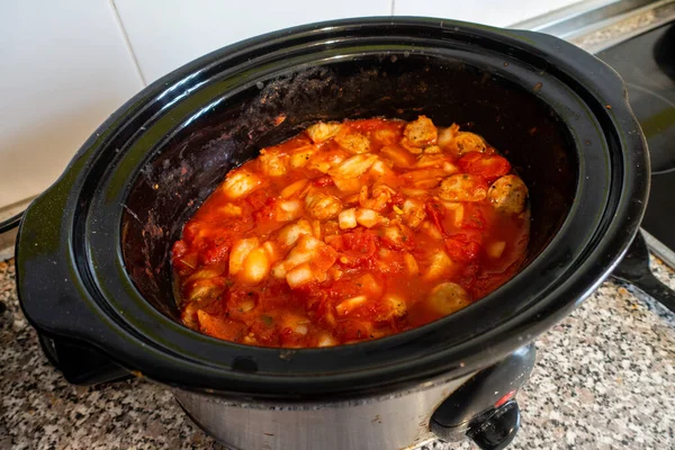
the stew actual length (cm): 20
